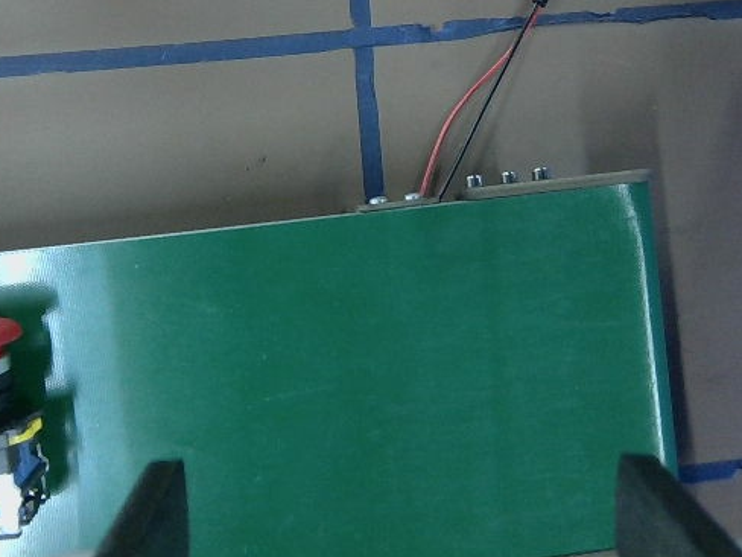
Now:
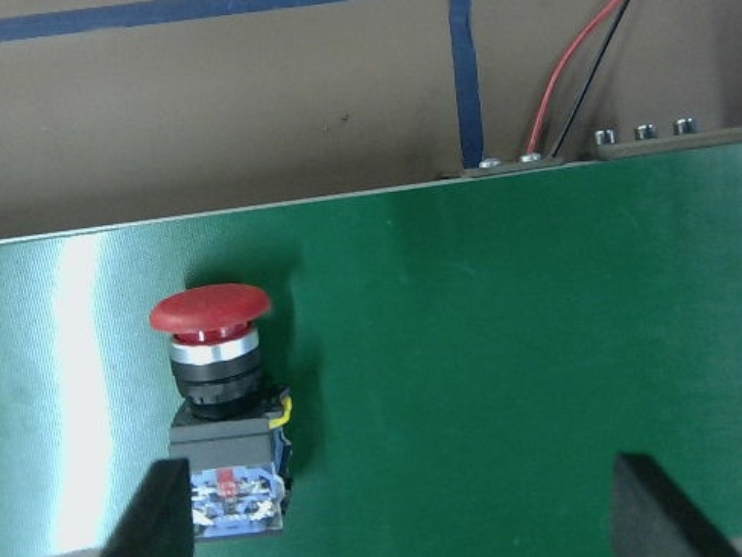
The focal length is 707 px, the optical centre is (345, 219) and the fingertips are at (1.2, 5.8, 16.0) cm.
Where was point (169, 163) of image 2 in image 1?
[103, 195]
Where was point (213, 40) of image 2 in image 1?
[147, 87]
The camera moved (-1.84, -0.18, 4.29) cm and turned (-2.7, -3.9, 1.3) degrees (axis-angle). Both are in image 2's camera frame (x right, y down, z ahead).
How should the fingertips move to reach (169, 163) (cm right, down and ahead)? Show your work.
Match in image 1: (103, 195)
Lens distortion: small
Without the rotation = (103, 195) rotated by (2.7, 3.9, -1.3) degrees = (154, 167)
Parallax in x = 154 - 169 = -15 px
Pixels from centre = 154 - 345 = -191 px
Depth = (focal length * move right - pixels from centre * move ahead) / parallax = (707 * (-1.84) - (-191) * 4.29) / (-15) = (-1300.88 - (-819.39)) / (-15) = -481.49 / (-15) = 32.1 cm
Right of the camera = (x - centre x) * depth / focal length = (169 - 345) * 32.1 / 707 = -8.0 cm
Down from the camera = (y - centre y) * depth / focal length = (163 - 219) * 32.1 / 707 = -2.5 cm
From the fingertips = (right, down, depth) - fingertips = (-8.0, -2.5, 32.1) - (1.2, 5.8, 16.0) = (-9.2, -8.3, 16.1) cm
Is that point where the fingertips would close? no
